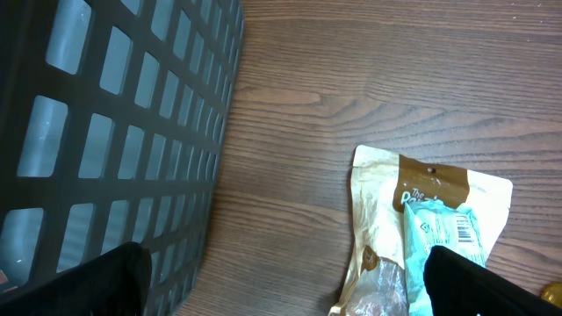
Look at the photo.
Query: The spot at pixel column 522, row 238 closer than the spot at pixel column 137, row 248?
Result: no
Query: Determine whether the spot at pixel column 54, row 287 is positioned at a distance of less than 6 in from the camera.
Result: yes
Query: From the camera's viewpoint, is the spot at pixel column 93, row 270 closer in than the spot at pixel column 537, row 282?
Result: yes
